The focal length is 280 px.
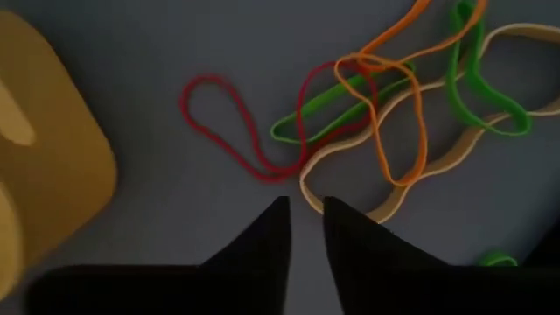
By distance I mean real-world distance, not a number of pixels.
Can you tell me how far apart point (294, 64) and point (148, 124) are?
0.305 feet

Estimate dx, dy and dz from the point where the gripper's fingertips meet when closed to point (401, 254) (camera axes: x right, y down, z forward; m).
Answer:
(0.016, 0.003, -0.046)

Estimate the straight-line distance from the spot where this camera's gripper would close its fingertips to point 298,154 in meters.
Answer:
0.059

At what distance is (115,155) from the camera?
0.570ft

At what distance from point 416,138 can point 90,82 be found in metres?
0.192

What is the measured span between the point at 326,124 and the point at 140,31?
11.7 centimetres

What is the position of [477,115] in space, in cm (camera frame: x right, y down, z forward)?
(10.6, -2.3, 15.3)

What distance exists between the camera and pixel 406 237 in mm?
170

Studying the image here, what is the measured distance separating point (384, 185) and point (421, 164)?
0.023m

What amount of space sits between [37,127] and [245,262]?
113 mm

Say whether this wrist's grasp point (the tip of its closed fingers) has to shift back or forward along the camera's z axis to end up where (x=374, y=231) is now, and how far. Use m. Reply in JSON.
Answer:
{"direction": "back", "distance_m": 0.034}

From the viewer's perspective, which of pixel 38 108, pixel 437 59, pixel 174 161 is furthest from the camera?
pixel 174 161

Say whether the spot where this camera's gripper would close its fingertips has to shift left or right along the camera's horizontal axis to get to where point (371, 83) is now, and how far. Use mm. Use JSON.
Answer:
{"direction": "right", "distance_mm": 38}

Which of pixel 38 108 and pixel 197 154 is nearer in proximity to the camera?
pixel 38 108

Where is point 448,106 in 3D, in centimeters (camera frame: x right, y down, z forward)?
(9.0, -2.8, 15.3)

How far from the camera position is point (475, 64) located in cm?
14.5

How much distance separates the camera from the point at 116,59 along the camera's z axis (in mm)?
162

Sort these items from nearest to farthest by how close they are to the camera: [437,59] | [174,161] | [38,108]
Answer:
[38,108]
[437,59]
[174,161]

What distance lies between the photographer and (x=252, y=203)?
0.570ft

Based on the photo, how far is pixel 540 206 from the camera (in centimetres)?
16.0

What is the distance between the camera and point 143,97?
165mm

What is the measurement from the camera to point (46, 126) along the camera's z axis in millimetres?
119

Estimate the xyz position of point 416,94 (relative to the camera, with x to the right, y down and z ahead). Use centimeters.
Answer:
(7.2, -3.5, 15.1)

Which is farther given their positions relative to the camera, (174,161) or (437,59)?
(174,161)

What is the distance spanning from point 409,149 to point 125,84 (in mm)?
168

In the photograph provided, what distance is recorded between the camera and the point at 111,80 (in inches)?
6.48

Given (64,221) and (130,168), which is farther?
(130,168)
